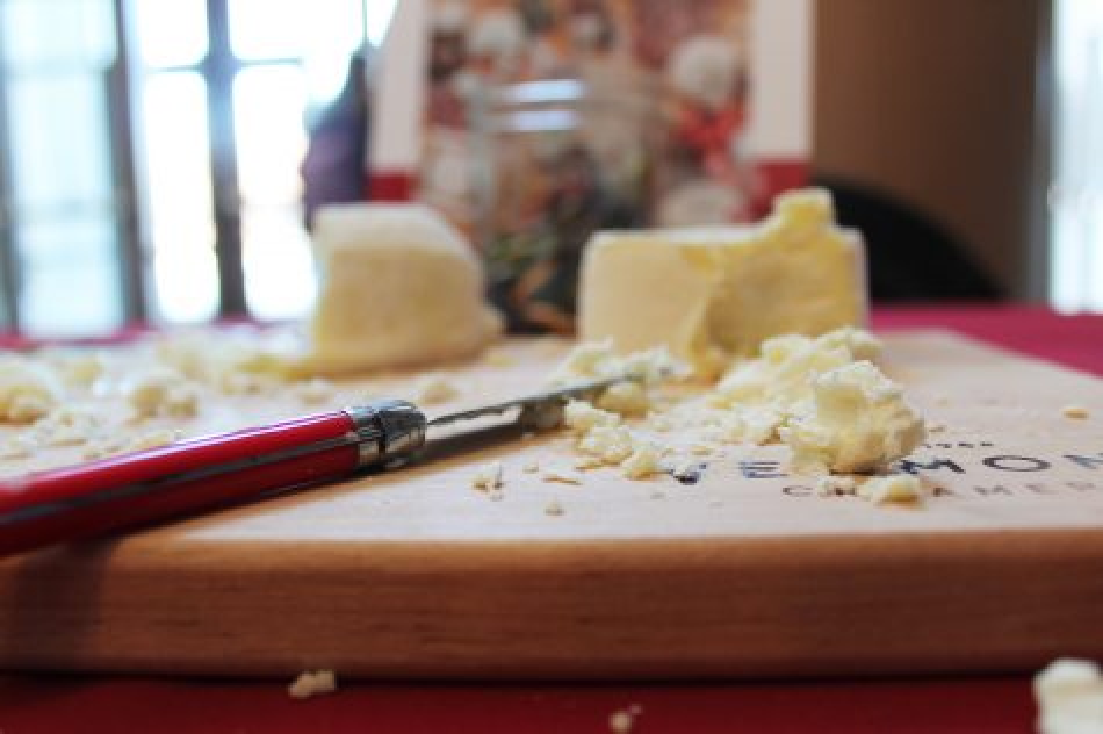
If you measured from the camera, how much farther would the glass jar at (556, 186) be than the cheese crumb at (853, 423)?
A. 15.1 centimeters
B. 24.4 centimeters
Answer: B. 24.4 centimeters
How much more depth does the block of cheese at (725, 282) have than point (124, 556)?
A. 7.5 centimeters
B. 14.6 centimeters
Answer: B. 14.6 centimeters
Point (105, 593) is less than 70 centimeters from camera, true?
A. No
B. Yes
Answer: B. Yes
